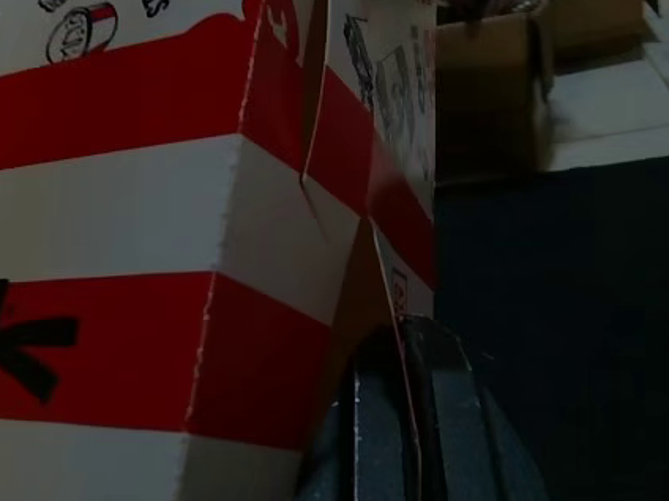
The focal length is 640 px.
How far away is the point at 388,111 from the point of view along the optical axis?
119 millimetres

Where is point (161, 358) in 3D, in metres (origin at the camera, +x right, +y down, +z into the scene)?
(-0.019, 0.012, 0.069)

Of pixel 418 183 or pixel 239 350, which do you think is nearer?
pixel 239 350

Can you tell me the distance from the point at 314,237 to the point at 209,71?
2.6 centimetres

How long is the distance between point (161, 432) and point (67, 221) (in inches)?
1.39

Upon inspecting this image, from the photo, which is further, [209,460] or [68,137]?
[68,137]

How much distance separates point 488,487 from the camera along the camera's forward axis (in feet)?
0.224

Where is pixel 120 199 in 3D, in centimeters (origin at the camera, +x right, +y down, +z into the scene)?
(-2.7, -0.7, 8.2)

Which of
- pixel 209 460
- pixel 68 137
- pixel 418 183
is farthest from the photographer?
pixel 418 183

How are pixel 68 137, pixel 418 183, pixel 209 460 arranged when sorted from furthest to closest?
pixel 418 183
pixel 68 137
pixel 209 460

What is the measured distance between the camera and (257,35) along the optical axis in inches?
3.15

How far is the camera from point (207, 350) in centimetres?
6.8

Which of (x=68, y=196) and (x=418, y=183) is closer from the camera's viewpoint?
(x=68, y=196)

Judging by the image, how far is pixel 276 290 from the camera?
3.08 inches

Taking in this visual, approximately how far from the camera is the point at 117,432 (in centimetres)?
6.9

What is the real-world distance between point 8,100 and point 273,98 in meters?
0.049

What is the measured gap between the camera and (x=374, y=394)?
0.080 metres

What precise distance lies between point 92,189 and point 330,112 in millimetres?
35

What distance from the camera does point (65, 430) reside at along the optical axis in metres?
0.073

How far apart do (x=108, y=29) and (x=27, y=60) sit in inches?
0.70

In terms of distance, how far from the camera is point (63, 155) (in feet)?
0.298

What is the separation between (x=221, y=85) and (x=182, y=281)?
0.026 metres

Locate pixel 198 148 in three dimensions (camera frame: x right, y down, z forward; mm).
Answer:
(-17, -13, 78)
